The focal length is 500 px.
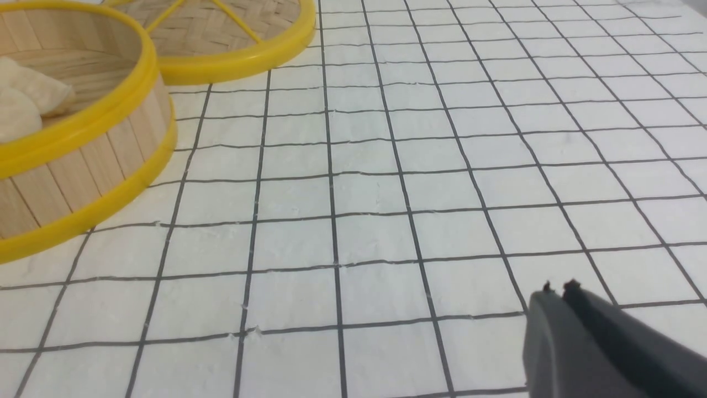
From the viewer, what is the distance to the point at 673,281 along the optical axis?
27.5 centimetres

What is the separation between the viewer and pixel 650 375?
3.14 inches

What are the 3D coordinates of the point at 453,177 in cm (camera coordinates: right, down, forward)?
(6.1, -2.1, 34.2)

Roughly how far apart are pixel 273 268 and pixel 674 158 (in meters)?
0.29

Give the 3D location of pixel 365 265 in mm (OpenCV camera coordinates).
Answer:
(1, 32, 283)

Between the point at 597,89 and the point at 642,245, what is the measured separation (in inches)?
7.24

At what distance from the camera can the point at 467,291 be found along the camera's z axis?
270 millimetres

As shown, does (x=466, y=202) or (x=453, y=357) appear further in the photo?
(x=466, y=202)

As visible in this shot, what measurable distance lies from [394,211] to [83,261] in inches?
7.19

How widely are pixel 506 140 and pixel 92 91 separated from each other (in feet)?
1.01

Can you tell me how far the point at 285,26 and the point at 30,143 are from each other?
274 mm

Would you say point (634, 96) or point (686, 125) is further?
point (634, 96)

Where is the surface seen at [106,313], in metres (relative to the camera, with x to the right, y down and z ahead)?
(-0.133, 0.054, 0.259)

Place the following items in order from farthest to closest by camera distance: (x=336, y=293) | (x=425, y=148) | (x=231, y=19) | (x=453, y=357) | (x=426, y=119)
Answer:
(x=231, y=19) > (x=426, y=119) > (x=425, y=148) > (x=336, y=293) > (x=453, y=357)

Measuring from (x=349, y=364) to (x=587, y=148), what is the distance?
0.24 meters

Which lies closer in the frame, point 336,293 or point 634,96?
point 336,293

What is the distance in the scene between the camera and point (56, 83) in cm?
33.9

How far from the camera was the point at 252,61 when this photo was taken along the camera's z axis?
1.442ft

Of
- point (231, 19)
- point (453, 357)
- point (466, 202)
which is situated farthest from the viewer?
point (231, 19)

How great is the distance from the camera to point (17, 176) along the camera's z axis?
26.1 cm

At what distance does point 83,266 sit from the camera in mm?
282

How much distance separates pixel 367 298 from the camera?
267 mm

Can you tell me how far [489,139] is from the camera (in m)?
0.38
